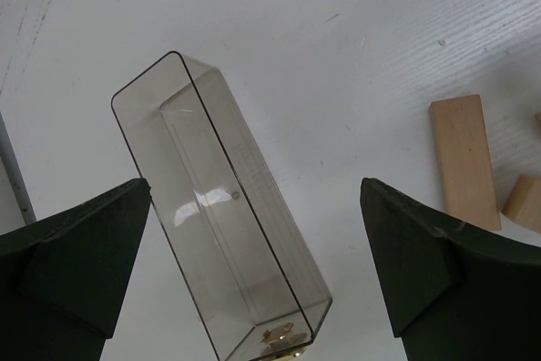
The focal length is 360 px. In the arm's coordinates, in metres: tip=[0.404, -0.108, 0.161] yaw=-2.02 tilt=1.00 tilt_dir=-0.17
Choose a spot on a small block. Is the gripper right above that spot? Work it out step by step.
Small block: at (529, 205)
Going straight down, the gripper lands at: (330, 175)
Error right in the picture ≈ 0.125 m
Error up in the picture ≈ -0.017 m
Picture right, in the arm's axes = (cos(yaw), sin(yaw)) = (cos(-2.02), sin(-2.02)) = (-0.434, -0.901)
Picture up, in the arm's axes = (-sin(yaw), cos(yaw)) = (0.901, -0.434)
Move = error right · picture right + error up · picture up = 0.125 · (-0.434, -0.901) + (-0.017) · (0.901, -0.434) = (-0.070, -0.105) m
Goal = tip + move = (0.404, -0.108) + (-0.070, -0.105) = (0.334, -0.213) m
Length of the move = √((-0.070)² + (-0.105)²) = 0.126 m
Lined up (within 0.02 m)? 0.126 ≥ 0.02, so no
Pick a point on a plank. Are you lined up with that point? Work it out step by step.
Plank: at (464, 160)
Going straight down, the gripper lands at: (330, 175)
Error right in the picture ≈ 0.093 m
Error up in the picture ≈ 0.010 m
Picture right, in the arm's axes = (cos(yaw), sin(yaw)) = (cos(-2.02), sin(-2.02)) = (-0.434, -0.901)
Picture up, in the arm's axes = (-sin(yaw), cos(yaw)) = (0.901, -0.434)
Move = error right · picture right + error up · picture up = 0.093 · (-0.434, -0.901) + 0.010 · (0.901, -0.434) = (-0.031, -0.088) m
Goal = tip + move = (0.404, -0.108) + (-0.031, -0.088) = (0.373, -0.196) m
Length of the move = √((-0.031)² + (-0.088)²) = 0.093 m
Lined up (within 0.02 m)? 0.093 ≥ 0.02, so no
